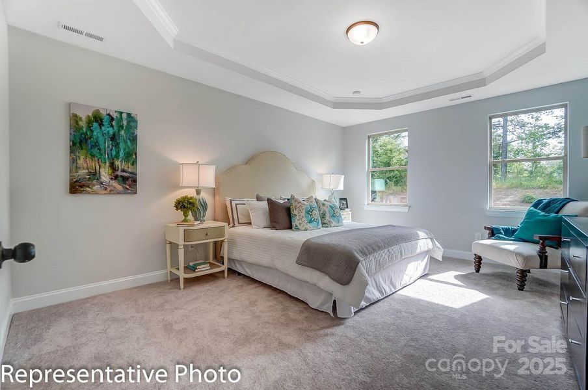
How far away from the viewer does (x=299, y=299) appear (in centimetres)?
275

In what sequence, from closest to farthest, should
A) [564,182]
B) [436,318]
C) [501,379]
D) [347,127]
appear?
1. [501,379]
2. [436,318]
3. [564,182]
4. [347,127]

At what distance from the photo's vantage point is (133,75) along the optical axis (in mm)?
3096

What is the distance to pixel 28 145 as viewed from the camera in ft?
8.17

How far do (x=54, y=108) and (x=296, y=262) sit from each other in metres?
2.69

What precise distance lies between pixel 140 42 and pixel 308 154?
3.21 m

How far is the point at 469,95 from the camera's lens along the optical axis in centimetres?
410

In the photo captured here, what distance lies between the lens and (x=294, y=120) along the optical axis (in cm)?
500

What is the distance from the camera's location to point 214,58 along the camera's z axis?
319 cm

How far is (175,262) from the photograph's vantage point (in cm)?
345

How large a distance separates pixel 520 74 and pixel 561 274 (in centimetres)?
247

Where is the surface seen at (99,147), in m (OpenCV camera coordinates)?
(-1.99, -0.48, 2.85)

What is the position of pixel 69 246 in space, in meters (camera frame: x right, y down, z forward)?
(-2.18, 0.50, 2.71)

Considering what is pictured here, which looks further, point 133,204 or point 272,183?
point 272,183

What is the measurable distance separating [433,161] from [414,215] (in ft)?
3.27

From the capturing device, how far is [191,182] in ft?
10.5

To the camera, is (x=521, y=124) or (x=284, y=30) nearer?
(x=284, y=30)

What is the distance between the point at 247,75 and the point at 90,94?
1688mm

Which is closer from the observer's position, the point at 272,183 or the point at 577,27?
the point at 577,27

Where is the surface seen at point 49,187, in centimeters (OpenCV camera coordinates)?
(-229, -7, 260)

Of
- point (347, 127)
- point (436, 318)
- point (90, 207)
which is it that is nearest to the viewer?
point (436, 318)

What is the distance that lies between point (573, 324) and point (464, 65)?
307 centimetres

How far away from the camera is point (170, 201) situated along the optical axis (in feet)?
11.2
